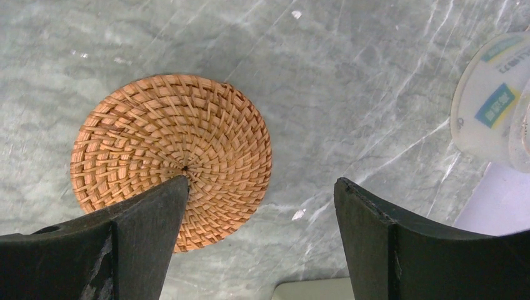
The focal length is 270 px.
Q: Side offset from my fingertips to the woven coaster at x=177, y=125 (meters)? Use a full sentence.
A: The left-right offset of the woven coaster at x=177, y=125 with respect to the end effector is 0.042 meters left.
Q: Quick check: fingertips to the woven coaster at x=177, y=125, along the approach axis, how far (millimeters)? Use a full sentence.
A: Moving straight along its axis, the tool tip reaches the level of the woven coaster at x=177, y=125 after 17 millimeters.
